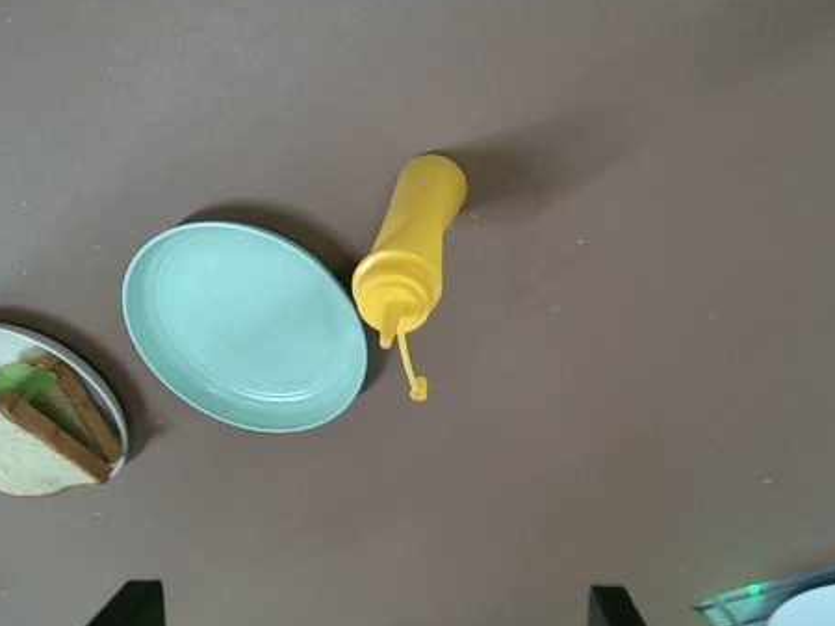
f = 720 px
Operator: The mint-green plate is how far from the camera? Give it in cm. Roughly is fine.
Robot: about 58 centimetres
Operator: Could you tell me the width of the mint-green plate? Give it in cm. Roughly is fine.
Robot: about 20 centimetres
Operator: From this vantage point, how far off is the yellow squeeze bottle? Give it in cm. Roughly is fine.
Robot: about 36 centimetres
